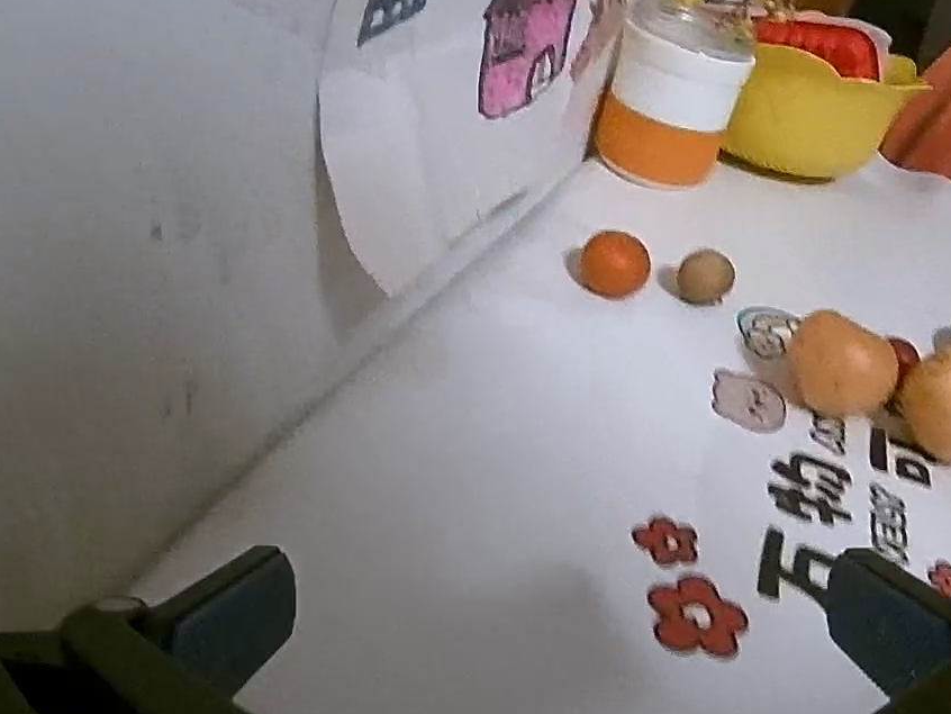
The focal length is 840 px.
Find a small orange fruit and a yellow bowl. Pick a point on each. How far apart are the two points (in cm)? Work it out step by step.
Small orange fruit: at (612, 265), depth: about 37.0 cm
Yellow bowl: at (812, 123), depth: about 53.9 cm
Gap across the image: about 19.1 cm
Depth gap = 53.9 - 37.0 = 16.9 cm
Total distance = sqrt(gap across the image^2 + depth gap^2) = sqrt(19.1^2 + 16.9^2) = 25.5 cm
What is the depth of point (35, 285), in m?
0.134
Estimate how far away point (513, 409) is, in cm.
29.3
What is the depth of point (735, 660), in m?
0.221
